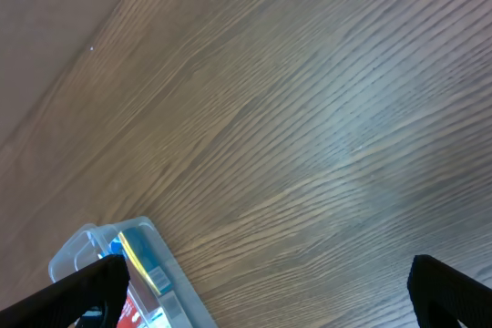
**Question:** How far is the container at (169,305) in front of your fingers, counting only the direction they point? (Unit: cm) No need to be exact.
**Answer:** 23 cm

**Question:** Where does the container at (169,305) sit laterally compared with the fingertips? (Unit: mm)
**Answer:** 139 mm left

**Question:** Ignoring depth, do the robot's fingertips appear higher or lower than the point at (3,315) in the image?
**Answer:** higher

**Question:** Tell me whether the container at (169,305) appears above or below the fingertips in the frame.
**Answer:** below

